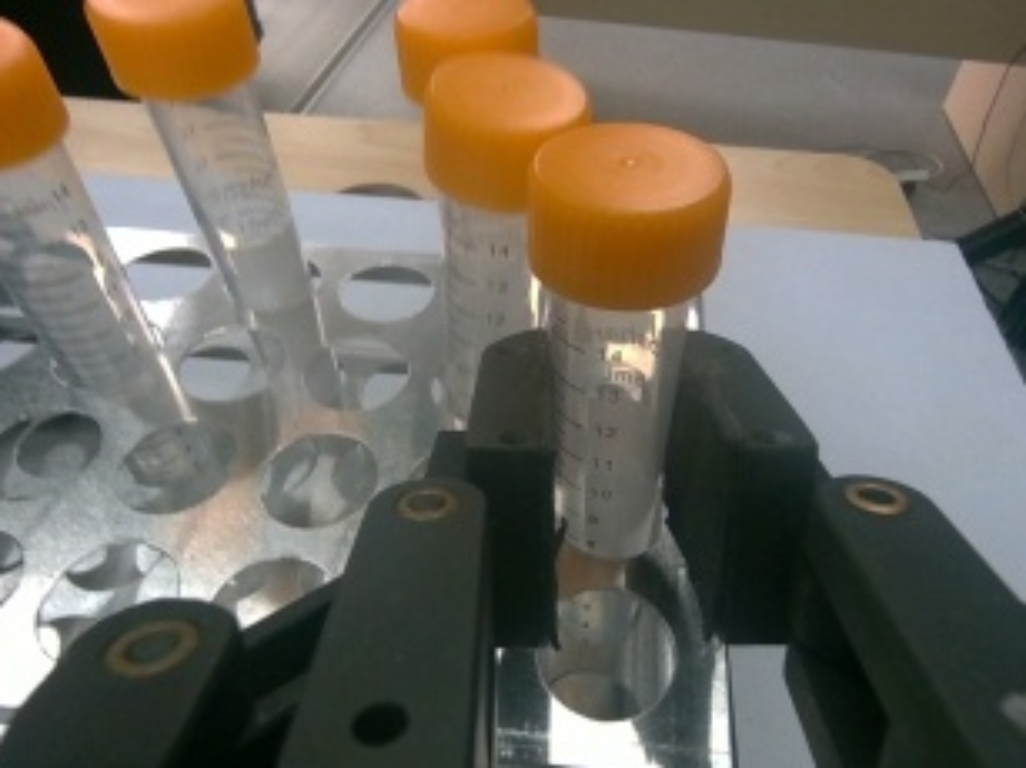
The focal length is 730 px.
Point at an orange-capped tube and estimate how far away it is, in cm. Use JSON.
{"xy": [629, 181], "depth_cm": 6.8}
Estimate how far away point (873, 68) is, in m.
2.018
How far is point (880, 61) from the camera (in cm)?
205.4
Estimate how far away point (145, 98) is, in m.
0.104
